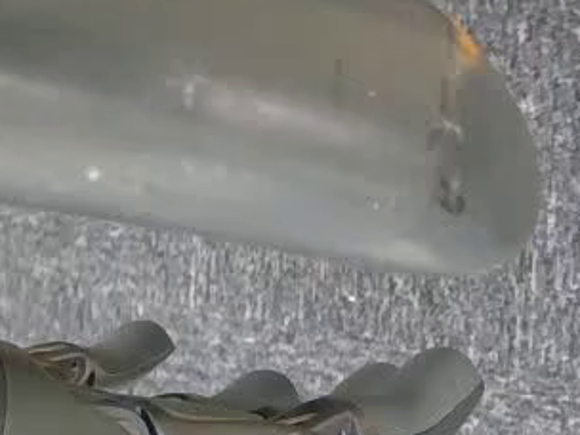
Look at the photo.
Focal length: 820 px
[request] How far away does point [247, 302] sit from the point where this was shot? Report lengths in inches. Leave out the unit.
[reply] 30.1
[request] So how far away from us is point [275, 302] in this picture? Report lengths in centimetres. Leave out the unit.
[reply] 75.0
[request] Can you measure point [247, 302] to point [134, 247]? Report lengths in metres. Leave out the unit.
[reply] 0.140
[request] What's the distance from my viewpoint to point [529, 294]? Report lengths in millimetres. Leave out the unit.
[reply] 637
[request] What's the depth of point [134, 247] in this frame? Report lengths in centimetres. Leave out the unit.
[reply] 82.4
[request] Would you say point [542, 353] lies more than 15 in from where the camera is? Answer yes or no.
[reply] Yes.
